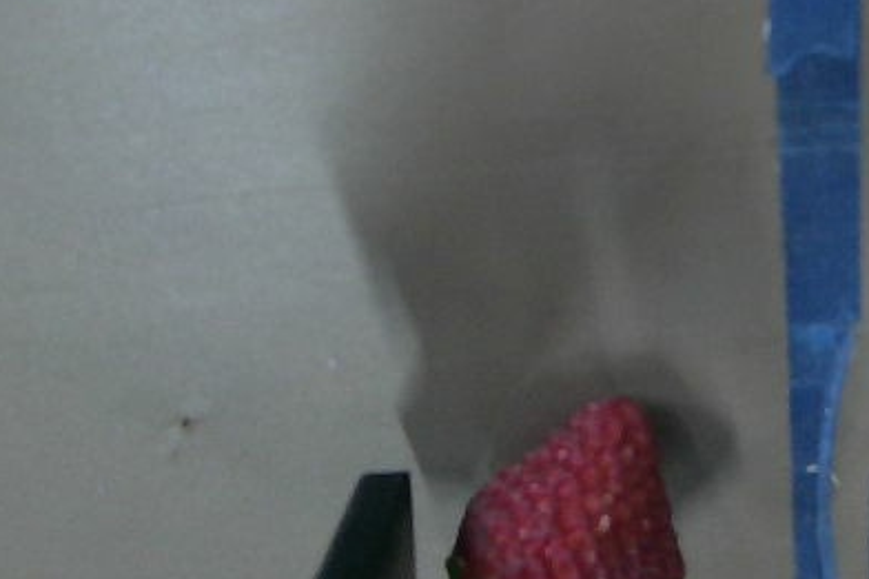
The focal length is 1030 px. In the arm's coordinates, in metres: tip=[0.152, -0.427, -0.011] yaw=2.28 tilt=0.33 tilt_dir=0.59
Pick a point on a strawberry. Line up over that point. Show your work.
Strawberry: at (566, 562)
Spot straight below the gripper: (640, 516)
Error right in the picture ~ -0.010 m
Error up in the picture ~ 0.018 m (measured parallel to the ground, though from here the point appears below the landing spot)
Picture right, in the arm's axes = (cos(yaw), sin(yaw)) = (cos(2.28), sin(2.28)) = (-0.651, 0.759)
Picture up, in the arm's axes = (-sin(yaw), cos(yaw)) = (-0.759, -0.651)
Move = error right * picture right + error up * picture up = -0.010 * (-0.651, 0.759) + 0.018 * (-0.759, -0.651) = (-0.007, -0.019) m
New position = tip + move = (0.152, -0.427) + (-0.007, -0.019) = (0.145, -0.446) m
Length of the move = sqrt((-0.007)**2 + (-0.019)**2) = 0.02025 m
Lined up already (within 0.02 m)? 0.02025 >= 0.02, so no
